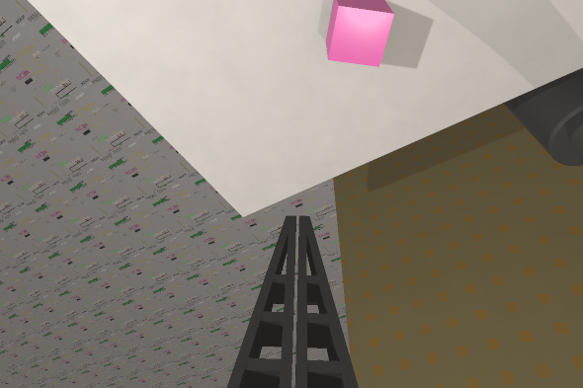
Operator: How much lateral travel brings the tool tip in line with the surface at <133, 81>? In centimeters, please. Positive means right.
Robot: -18.1
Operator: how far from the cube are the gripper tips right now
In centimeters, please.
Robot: 21.6
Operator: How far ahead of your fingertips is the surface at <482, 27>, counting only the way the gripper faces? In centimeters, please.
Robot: 25.8
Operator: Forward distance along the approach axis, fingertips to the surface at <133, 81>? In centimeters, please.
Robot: 25.7
